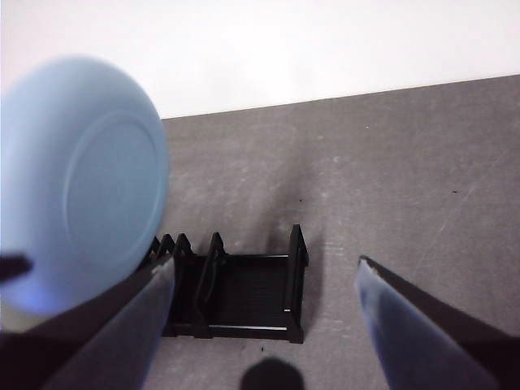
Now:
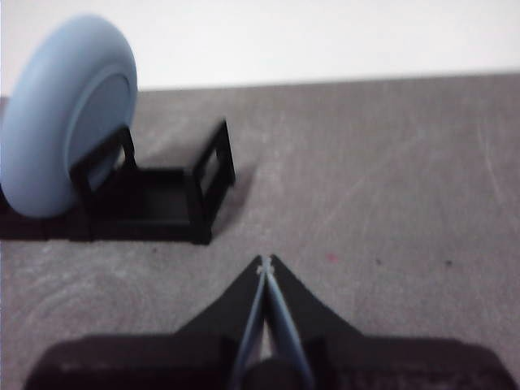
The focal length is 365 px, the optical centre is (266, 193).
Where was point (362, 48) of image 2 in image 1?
[409, 62]
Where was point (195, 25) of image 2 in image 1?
[238, 57]
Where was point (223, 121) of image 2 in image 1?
[299, 228]
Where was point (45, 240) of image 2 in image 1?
[175, 337]
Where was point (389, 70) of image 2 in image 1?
[437, 79]
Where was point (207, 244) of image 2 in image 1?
[302, 343]
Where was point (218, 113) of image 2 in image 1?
[274, 156]
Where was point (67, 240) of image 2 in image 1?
[192, 336]
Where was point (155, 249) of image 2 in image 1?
[262, 348]
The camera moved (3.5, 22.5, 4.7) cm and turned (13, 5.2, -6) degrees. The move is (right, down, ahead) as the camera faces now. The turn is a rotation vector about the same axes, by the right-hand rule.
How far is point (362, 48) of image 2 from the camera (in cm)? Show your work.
In image 1: (409, 62)
Lens distortion: small
Corrected for the turn = (409, 62) rotated by (-13, -5.2, 6) degrees = (374, 165)
Parallax in y = 165 - 48 = 117 px
Pixels from centre = 165 - 193 = -28 px
Depth = (focal length * move down - pixels from centre * move ahead) / parallax = (365 * 22.5 - (-28) * 4.7) / 117 = (8212.5 - (-131.6)) / 117 = 8344.1 / 117 = 71.3 cm
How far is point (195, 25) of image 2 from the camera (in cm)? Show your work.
In image 1: (238, 57)
Lens distortion: small
Corrected for the turn = (238, 57) rotated by (-13, -5.2, 6) degrees = (216, 141)
Parallax in y = 141 - 25 = 116 px
Pixels from centre = 141 - 193 = -52 px
Depth = (focal length * move down - pixels from centre * move ahead) / parallax = (365 * 22.5 - (-52) * 4.7) / 116 = (8212.5 - (-244.4)) / 116 = 8456.9 / 116 = 72.9 cm
